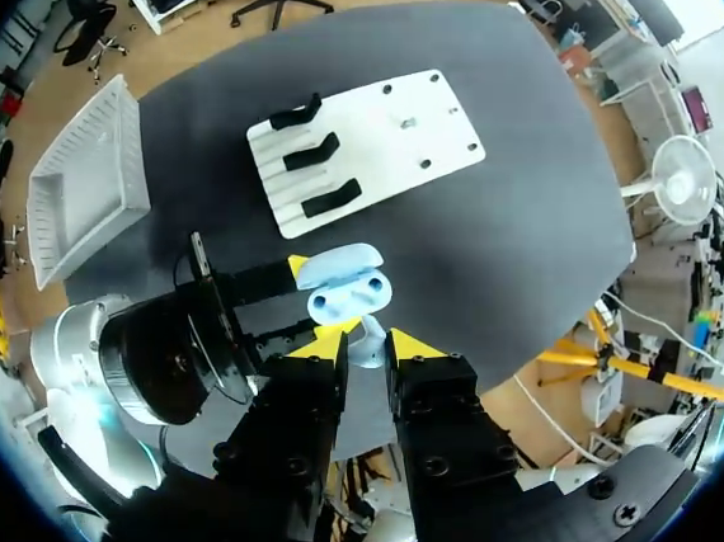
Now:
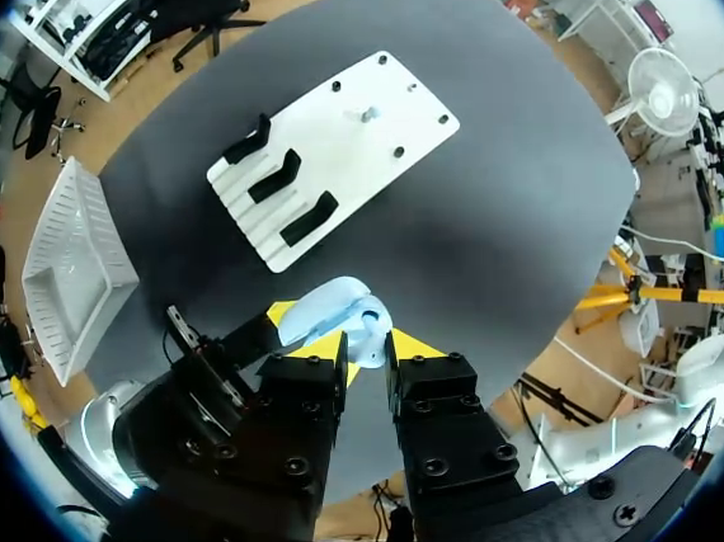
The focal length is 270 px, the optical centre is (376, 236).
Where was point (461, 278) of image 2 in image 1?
[449, 291]
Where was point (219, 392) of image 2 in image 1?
[216, 320]
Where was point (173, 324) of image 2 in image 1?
[193, 249]
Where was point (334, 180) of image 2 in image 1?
[363, 171]
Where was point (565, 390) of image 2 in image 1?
[514, 433]
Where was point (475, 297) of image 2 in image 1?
[457, 312]
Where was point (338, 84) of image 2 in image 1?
[389, 88]
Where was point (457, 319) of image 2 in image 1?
[436, 327]
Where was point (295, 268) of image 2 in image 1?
[305, 238]
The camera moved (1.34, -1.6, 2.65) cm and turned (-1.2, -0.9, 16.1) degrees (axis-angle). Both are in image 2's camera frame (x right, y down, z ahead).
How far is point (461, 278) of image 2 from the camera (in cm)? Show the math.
Match in image 1: (449, 291)
Lens distortion: small
With the camera's turn undone = (449, 291) rotated by (1.2, 0.9, -16.1) degrees = (465, 262)
Shift in y = 262 - 278 = -16 px
Pixels from centre = 262 - 236 = 26 px
Depth = (focal length × move down - pixels from centre × move ahead) / shift = (270 × (-1.6) - 26 × 2.65) / (-16) = (-432 - 68.9) / (-16) = -500.9 / (-16) = 31.3 cm
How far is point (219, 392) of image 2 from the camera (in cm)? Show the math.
Match in image 1: (216, 320)
Lens distortion: too large to triangulate
Estimated depth ≈ 11.9 cm
